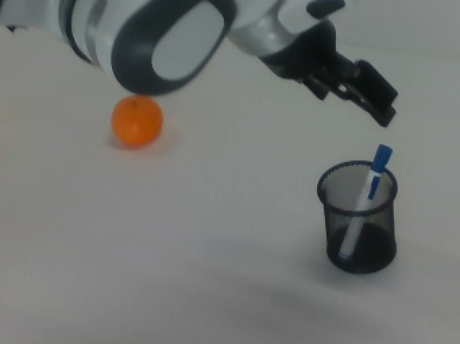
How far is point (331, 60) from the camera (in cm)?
75.8
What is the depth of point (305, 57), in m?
0.74
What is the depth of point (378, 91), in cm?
76.1
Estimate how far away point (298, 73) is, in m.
0.76
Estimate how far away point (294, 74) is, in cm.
75.7
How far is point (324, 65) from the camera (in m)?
0.76
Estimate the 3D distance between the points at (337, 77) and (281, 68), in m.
0.06
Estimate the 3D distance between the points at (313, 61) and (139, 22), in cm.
19.5
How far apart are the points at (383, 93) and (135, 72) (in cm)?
26.5
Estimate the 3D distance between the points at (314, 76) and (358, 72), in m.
0.05
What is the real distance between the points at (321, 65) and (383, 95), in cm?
7.1
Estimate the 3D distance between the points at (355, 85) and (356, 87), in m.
0.002
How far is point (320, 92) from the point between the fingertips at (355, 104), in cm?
4.4
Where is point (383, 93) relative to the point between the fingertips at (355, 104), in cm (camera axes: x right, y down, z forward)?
1.5, -1.3, -8.2
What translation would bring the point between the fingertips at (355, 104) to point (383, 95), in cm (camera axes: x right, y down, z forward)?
1.5, -1.2, -8.3
